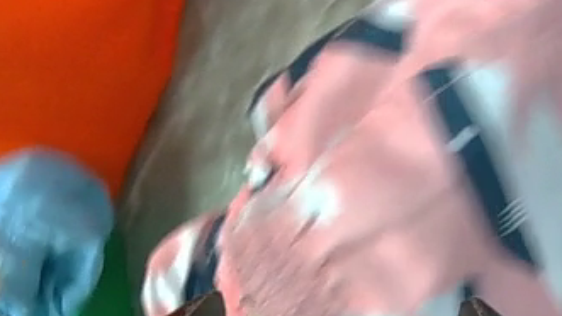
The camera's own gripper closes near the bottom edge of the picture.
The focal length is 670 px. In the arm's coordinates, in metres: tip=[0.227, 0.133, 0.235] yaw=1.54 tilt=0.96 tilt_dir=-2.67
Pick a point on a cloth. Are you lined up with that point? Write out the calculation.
Cloth: pixel (33, 216)
Spot straight below the gripper: (449, 281)
Gap right in the picture ≈ -0.314 m
Gap up in the picture ≈ 0.004 m
Picture right, in the arm's axes = (cos(yaw), sin(yaw)) = (cos(1.54), sin(1.54)) = (0.031, 1.000)
Picture up, in the arm's axes = (-sin(yaw), cos(yaw)) = (-1.000, 0.031)
Move = gap right × picture right + gap up × picture up = -0.314 × (0.031, 1.000) + 0.004 × (-1.000, 0.031) = (-0.014, -0.314) m
New position = tip + move = (0.227, 0.133) + (-0.014, -0.314) = (0.213, -0.181) m
Length of the move = √((-0.014)² + (-0.314)²) = 0.314 m
Lined up (within 0.02 m)? 0.314 ≥ 0.02, so no
